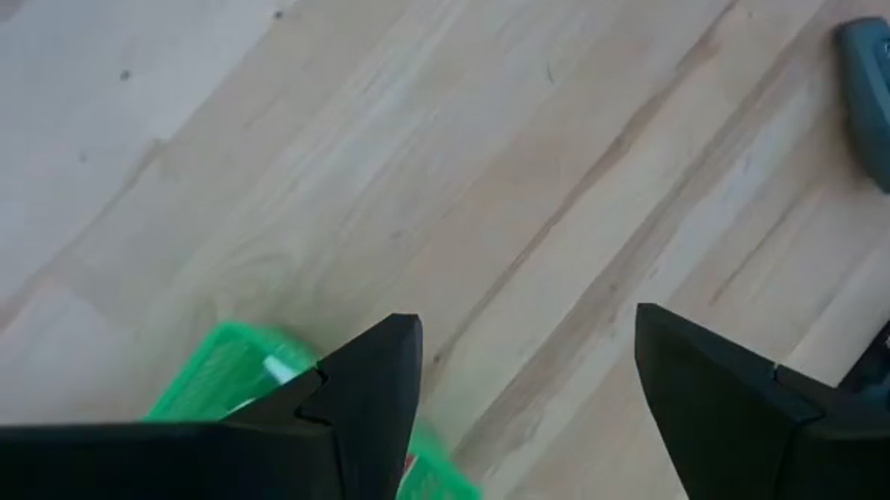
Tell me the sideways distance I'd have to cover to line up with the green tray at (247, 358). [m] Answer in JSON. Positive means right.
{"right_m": -0.129}

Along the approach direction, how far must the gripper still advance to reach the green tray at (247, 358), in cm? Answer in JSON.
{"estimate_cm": 11.1}

